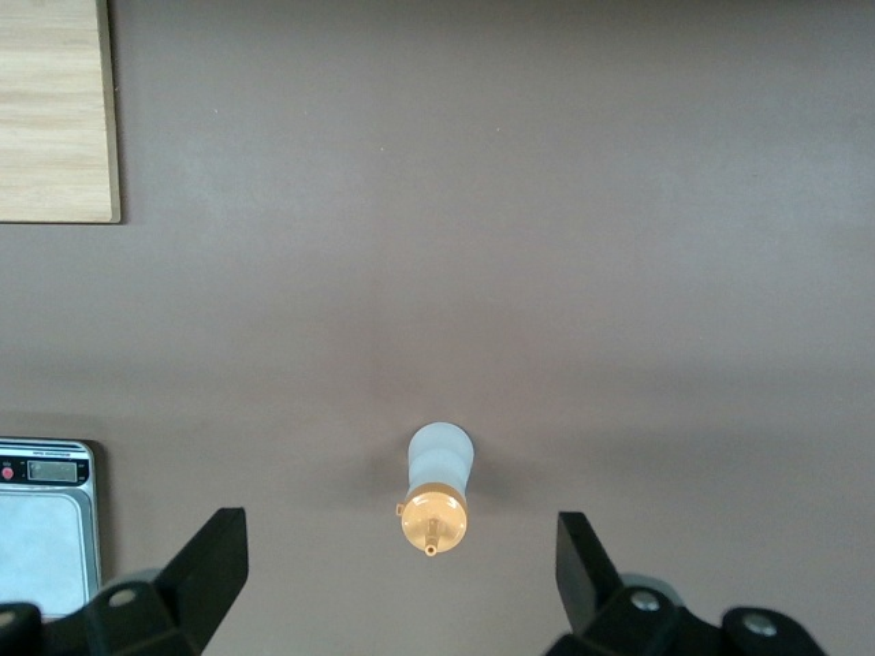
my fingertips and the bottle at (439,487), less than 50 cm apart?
yes

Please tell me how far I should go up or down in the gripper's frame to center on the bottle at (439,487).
down by 10.0 cm

